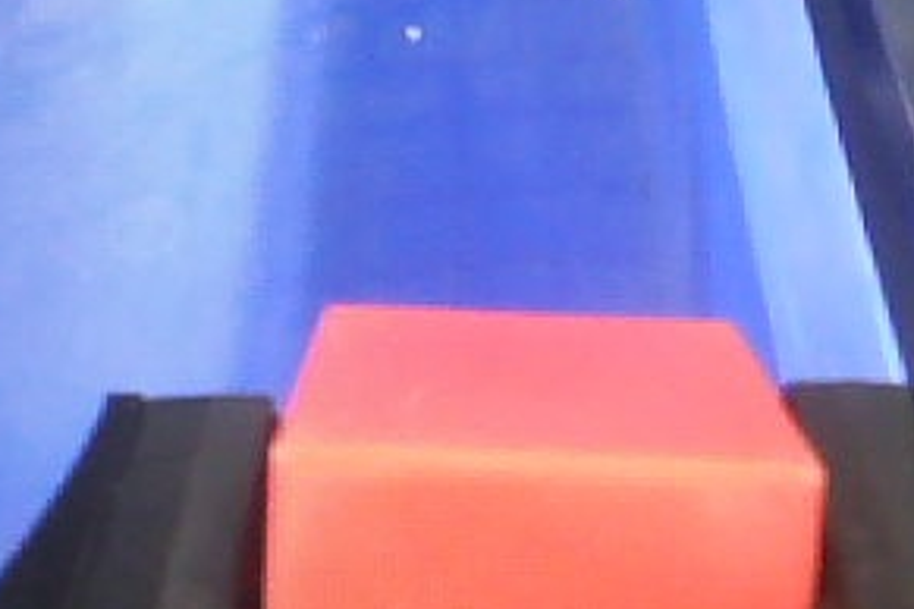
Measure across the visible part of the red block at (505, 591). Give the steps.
True span ≈ 3.5 cm
Opposite edges: (262, 591), (818, 591)
Span in pixels = 818 - 262 = 556 px
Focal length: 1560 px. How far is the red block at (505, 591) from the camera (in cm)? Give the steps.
Distance from the camera = focal length · true span / span in pixels = 1560 · 3.5 / 556 = 9.8 cm
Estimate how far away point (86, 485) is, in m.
0.102
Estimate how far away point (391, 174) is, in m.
0.482
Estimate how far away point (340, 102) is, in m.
0.507
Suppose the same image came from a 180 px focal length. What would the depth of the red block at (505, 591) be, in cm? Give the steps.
Distance from the camera = focal length · true span / span in pixels = 180 · 3.5 / 556 = 1.1 cm
